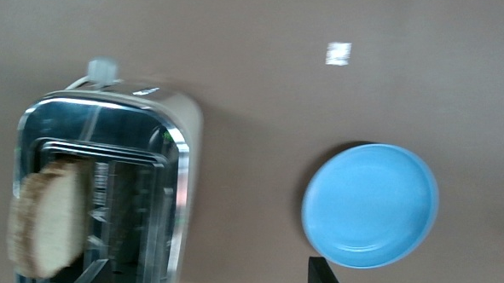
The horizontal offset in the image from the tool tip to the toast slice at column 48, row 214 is 0.142m left.
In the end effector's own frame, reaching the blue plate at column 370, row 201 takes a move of 0.217m right, 0.059m down and 0.332m forward.
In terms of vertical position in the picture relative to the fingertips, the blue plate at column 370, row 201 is further up.
